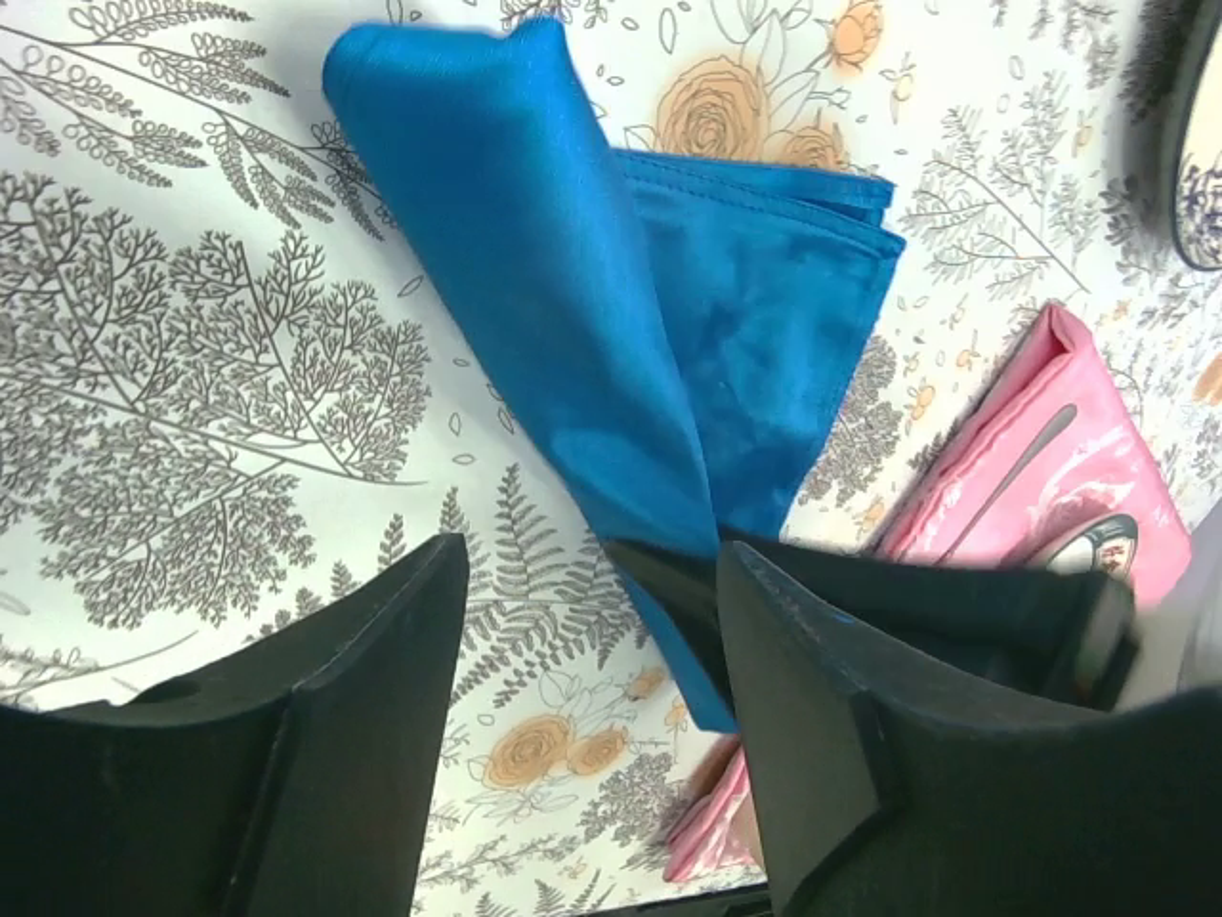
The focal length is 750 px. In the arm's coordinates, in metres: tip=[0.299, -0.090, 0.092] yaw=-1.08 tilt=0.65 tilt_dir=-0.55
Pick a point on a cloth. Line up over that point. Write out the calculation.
Cloth: at (548, 247)
Going straight down, the gripper lands at: (437, 405)
Gap right in the image: about 0.013 m
Gap up in the image: about 0.051 m
Image right, in the arm's axes = (cos(yaw), sin(yaw)) = (cos(-1.08), sin(-1.08)) = (0.471, -0.882)
Image up, in the arm's axes = (-sin(yaw), cos(yaw)) = (0.882, 0.471)
Move = gap right * image right + gap up * image up = 0.013 * (0.471, -0.882) + 0.051 * (0.882, 0.471) = (0.051, 0.013) m
New position = tip + move = (0.299, -0.090) + (0.051, 0.013) = (0.350, -0.077) m
Distance to move = sqrt(0.051^2 + 0.013^2) = 0.053 m
Already lined up (within 0.02 m)? 0.053 >= 0.02, so no
